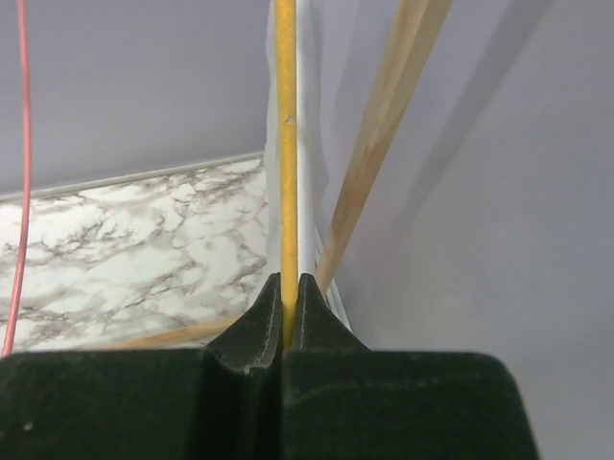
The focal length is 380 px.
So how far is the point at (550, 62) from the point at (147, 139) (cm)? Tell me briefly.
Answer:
About 61.4 cm, straight-line.
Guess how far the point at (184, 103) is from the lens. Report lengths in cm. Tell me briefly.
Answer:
Estimated at 60.3 cm.
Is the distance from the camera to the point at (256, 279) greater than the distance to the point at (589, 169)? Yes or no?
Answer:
yes
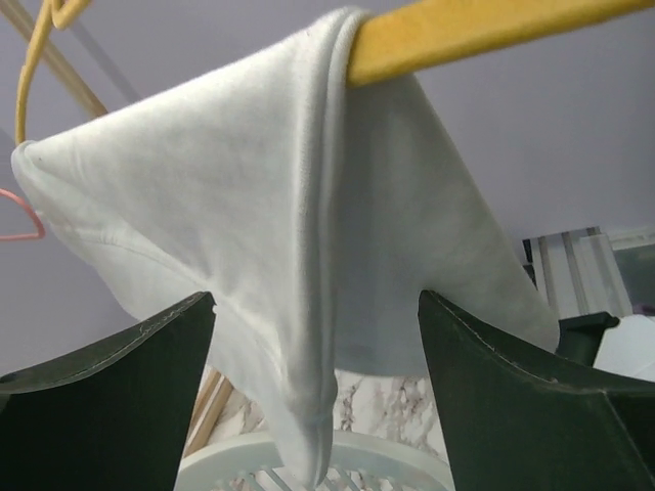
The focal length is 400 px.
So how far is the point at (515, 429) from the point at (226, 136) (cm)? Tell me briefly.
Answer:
About 10.3 cm, straight-line.
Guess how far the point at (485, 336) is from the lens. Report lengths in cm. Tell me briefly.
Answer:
Estimated at 9.7 cm.
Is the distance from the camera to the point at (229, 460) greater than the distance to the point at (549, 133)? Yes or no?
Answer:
no
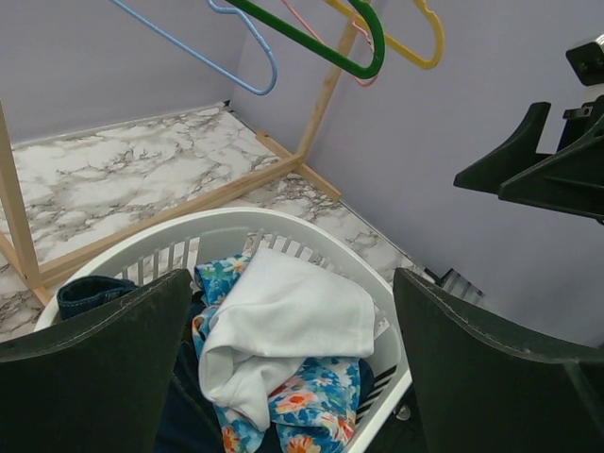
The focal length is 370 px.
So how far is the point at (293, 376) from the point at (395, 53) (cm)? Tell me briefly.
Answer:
About 63.9 cm, straight-line.
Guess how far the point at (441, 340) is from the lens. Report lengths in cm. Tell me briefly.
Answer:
Estimated at 9.7 cm.
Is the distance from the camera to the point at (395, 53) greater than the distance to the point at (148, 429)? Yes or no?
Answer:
yes
